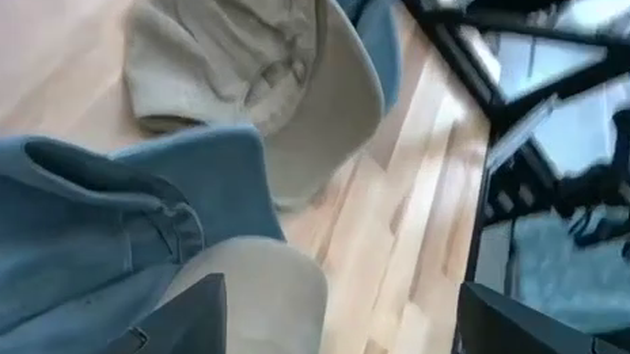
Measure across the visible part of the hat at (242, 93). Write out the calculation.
Actual span: about 21.4 cm
Edges: (131, 93), (382, 93)
Span in pixels = 382 - 131 = 251 px
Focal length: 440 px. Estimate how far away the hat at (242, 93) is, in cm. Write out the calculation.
Distance from the camera = focal length * actual span / span in pixels = 440 * 21.4 / 251 = 37.5 cm
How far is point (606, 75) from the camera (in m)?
0.683
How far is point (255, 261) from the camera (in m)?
0.324
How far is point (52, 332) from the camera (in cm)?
25.5
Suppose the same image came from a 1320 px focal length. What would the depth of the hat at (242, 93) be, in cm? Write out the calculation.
Distance from the camera = focal length * actual span / span in pixels = 1320 * 21.4 / 251 = 112.5 cm
